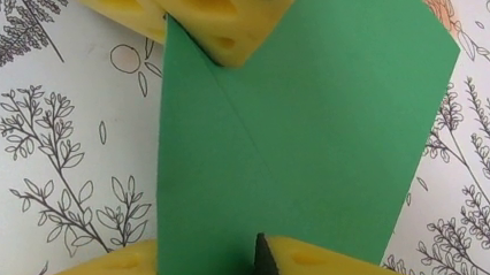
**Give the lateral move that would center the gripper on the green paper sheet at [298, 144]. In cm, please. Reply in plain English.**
The side offset from the fingertips to the green paper sheet works out to 2.2 cm right.

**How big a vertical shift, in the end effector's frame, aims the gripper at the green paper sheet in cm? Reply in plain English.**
In the wrist camera image, the vertical offset of the green paper sheet from the gripper's pointing line is 0.8 cm up.

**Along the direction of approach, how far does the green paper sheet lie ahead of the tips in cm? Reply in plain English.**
For the fingertips to be even with the green paper sheet, the arm must advance 3.1 cm.

